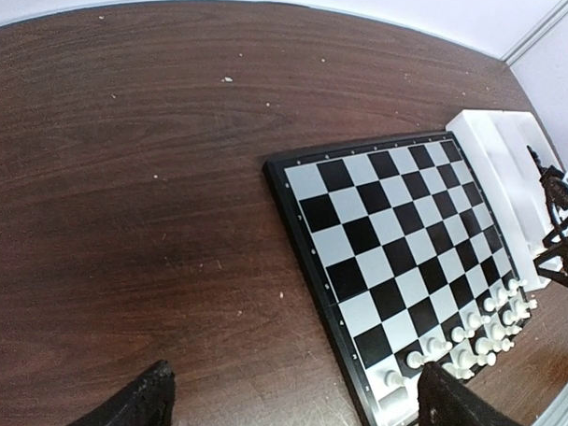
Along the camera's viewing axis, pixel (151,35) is 32.7 cm out.
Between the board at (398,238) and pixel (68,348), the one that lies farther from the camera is the board at (398,238).
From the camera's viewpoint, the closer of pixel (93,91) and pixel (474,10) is pixel (93,91).
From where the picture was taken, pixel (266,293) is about 25.7 cm away.
